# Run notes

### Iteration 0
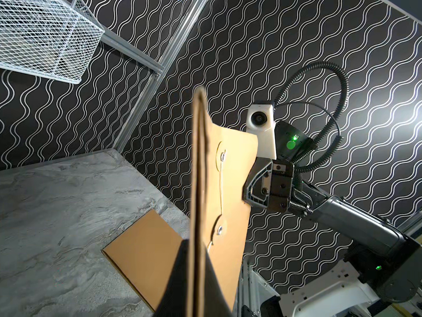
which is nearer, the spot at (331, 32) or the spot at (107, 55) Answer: spot at (107, 55)

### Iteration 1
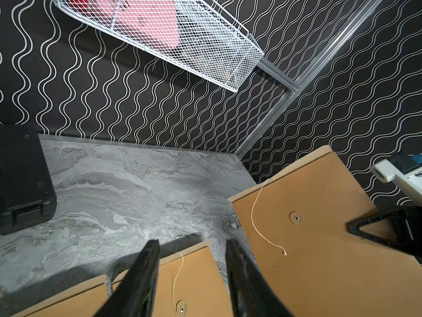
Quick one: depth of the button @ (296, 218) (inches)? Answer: 15
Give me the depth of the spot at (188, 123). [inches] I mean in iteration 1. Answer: 26
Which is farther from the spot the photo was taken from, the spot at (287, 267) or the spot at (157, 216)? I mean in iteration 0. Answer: spot at (287, 267)
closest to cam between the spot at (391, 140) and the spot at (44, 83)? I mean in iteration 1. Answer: spot at (44, 83)
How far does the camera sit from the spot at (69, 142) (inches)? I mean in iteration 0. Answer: 22
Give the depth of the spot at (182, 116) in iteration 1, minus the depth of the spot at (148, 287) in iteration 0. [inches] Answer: 7
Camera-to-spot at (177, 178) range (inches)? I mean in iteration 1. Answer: 23
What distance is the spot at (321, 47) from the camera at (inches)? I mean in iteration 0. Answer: 24
